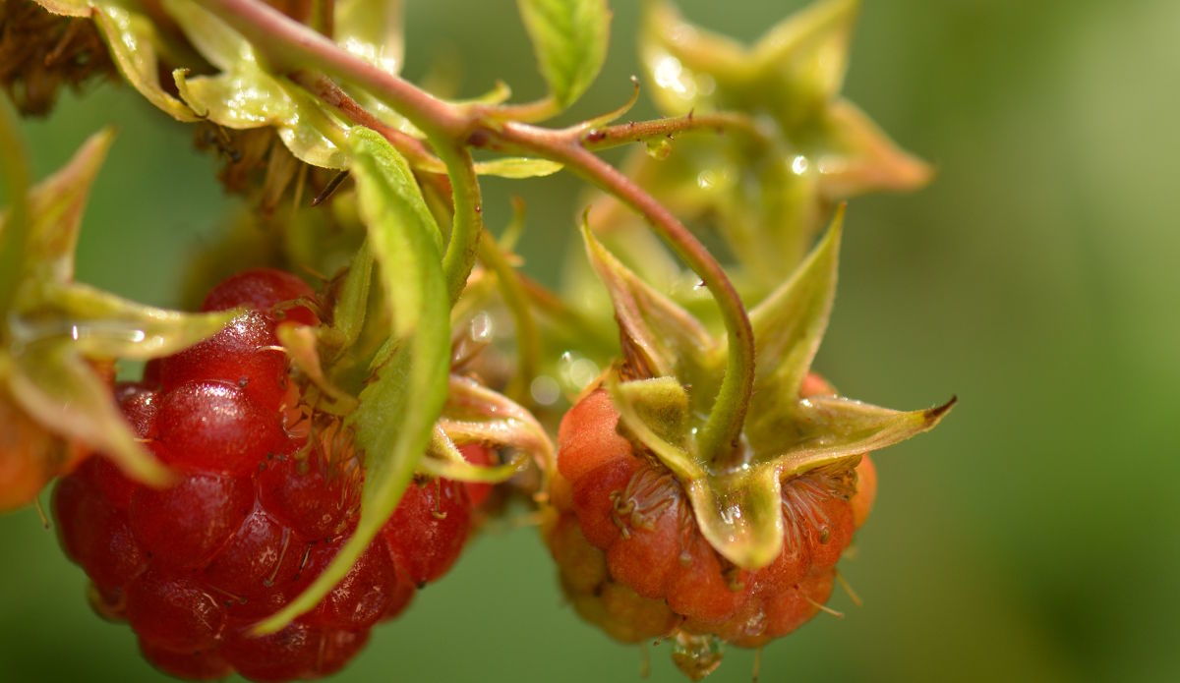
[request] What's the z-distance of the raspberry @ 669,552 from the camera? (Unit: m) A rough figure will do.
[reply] 0.08 meters
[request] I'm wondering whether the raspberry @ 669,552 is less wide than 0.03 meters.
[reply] Yes
